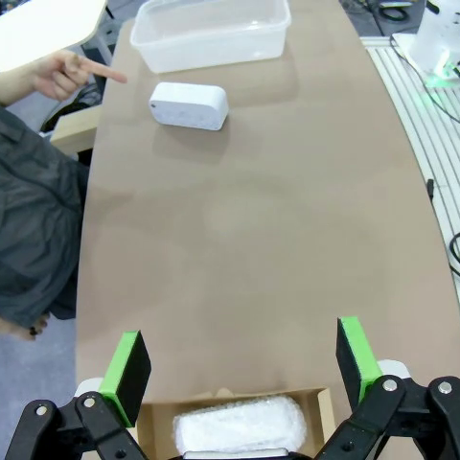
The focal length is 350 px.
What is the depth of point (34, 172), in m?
0.58
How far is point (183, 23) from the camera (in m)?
0.75
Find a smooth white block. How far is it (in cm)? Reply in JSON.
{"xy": [189, 103], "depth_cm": 56.5}
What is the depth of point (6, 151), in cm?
51.5
